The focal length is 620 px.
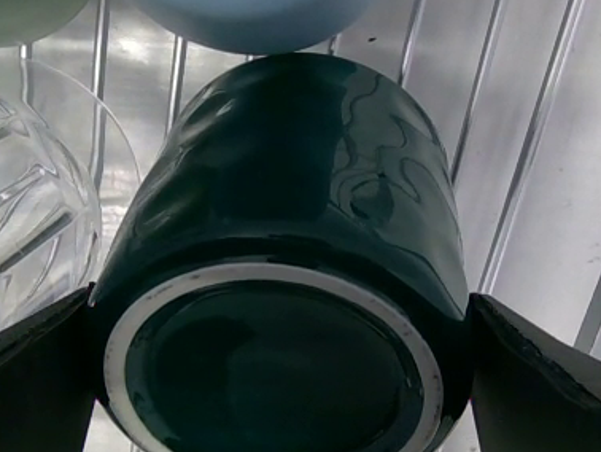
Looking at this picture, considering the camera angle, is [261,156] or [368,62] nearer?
[261,156]

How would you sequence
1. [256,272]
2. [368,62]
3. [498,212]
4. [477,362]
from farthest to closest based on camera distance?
[498,212]
[368,62]
[477,362]
[256,272]

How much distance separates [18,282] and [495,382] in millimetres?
105

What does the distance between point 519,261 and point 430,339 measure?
0.570 ft

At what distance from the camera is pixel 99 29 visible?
9.16 inches

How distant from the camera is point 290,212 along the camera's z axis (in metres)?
0.11

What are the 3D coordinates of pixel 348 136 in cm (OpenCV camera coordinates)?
(1.0, -1.9, 13.1)

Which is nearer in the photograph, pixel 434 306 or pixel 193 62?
pixel 434 306

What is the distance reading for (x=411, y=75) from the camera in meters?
0.24

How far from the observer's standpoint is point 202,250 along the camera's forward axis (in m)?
0.10

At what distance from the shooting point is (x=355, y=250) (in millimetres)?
105

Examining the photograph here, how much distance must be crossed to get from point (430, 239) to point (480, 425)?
0.04 metres

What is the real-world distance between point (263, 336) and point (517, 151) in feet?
0.57

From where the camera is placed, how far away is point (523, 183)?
9.88 inches

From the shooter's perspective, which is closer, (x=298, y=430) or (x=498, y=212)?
(x=298, y=430)

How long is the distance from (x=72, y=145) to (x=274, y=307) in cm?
17.1

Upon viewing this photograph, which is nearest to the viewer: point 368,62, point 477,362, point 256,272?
point 256,272

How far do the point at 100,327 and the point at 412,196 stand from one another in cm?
6.5

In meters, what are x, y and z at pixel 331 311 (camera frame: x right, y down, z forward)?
(0.005, 0.015, 0.109)

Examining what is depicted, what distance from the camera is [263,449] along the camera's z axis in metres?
0.13

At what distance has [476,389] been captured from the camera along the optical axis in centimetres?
13.6

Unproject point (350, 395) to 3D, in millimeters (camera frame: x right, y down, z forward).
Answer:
(10, 32, 119)

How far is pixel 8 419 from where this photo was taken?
0.323ft
